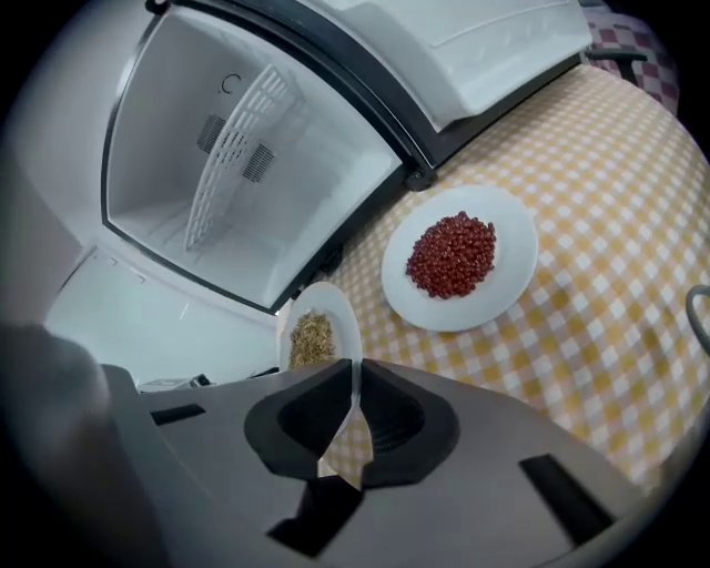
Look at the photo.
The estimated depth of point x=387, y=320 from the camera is 18 cm.
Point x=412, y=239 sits 19 cm from the camera.
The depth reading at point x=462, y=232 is 14 cm.
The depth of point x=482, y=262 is 11 cm.
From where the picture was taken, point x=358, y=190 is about 24 cm away.
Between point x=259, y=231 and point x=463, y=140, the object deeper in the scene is point x=259, y=231.
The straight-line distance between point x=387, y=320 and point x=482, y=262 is 11 cm.
